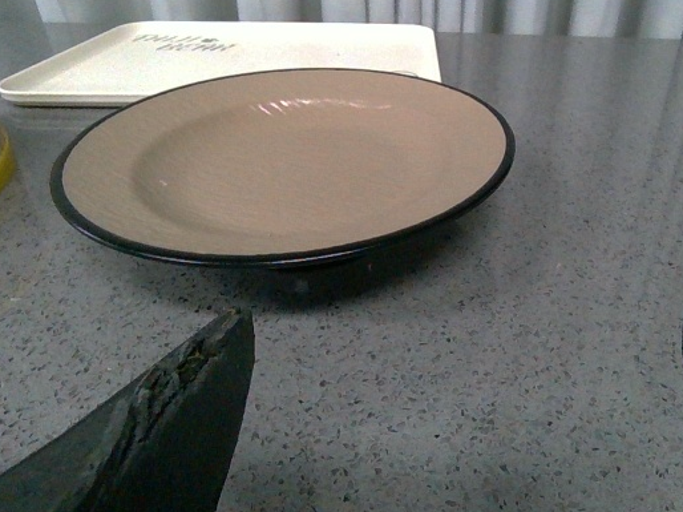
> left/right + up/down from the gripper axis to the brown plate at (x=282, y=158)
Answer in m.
left: 0.088 m, then down: 0.066 m
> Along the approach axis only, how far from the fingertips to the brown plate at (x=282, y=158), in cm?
21.4 cm
